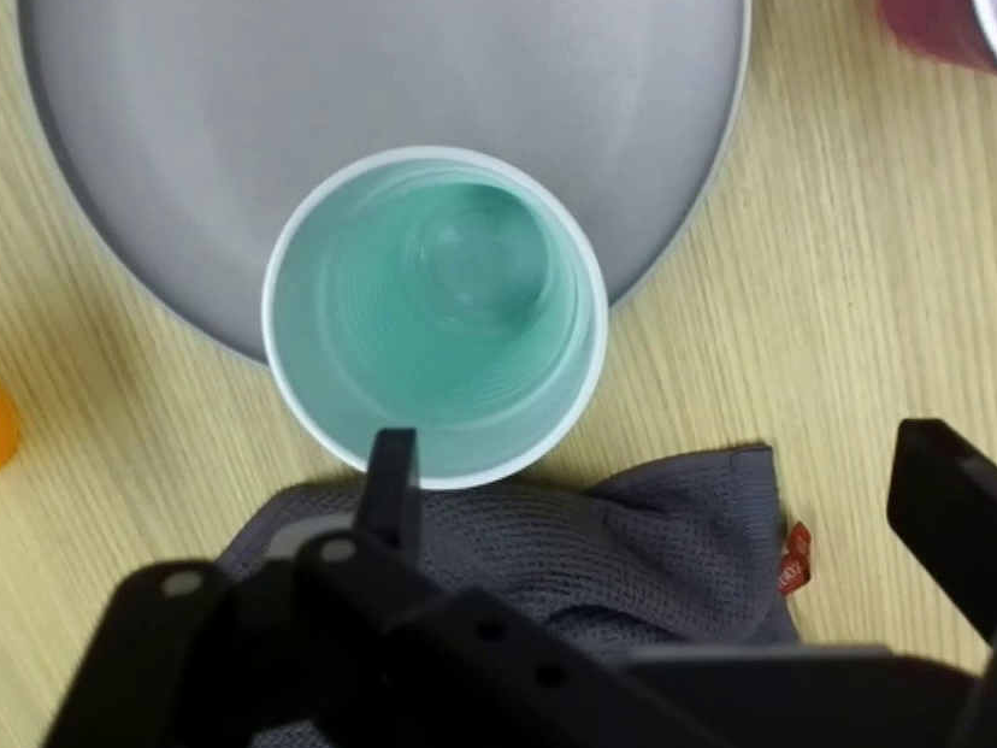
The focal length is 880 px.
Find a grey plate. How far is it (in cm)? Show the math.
Location: (245, 58)
Opposite edges: (51, 148), (721, 148)
Apparent size = 721 - 51 = 670 px
Real size ≈ 25.4 cm
Distance from the camera = focal length · real size / apparent size = 880 · 25.4 / 670 = 33.4 cm
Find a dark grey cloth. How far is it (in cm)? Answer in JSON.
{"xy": [635, 564], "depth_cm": 34.6}
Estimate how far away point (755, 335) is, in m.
0.347
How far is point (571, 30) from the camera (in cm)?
31.7
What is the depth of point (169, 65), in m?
0.335
